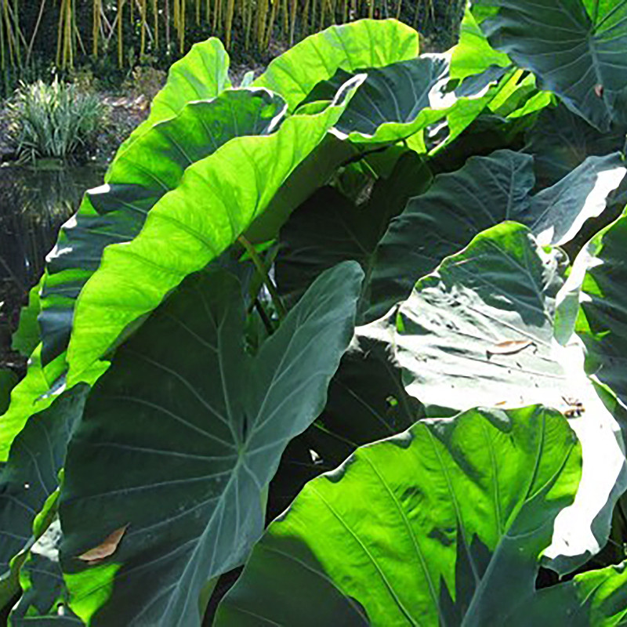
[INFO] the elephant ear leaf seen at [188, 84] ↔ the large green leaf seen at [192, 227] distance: 0.8 meters
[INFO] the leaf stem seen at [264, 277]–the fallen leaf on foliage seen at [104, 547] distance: 0.6 meters
